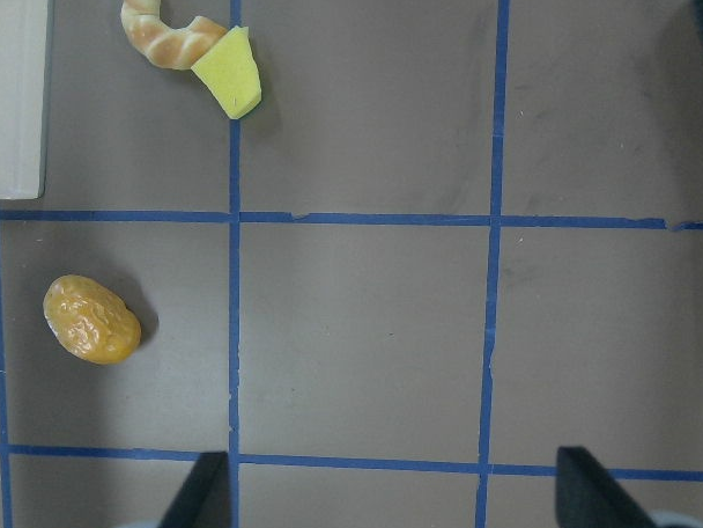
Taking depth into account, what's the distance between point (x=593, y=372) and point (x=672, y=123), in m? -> Just about 0.238 meters.
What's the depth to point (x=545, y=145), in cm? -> 48.6 centimeters, roughly.
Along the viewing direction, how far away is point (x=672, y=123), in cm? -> Depth: 47.7 centimeters.
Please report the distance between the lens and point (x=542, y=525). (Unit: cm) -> That's 52.0 centimeters.
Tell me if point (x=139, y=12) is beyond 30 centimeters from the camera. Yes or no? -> Yes.
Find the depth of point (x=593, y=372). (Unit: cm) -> Approximately 50.3 centimeters.
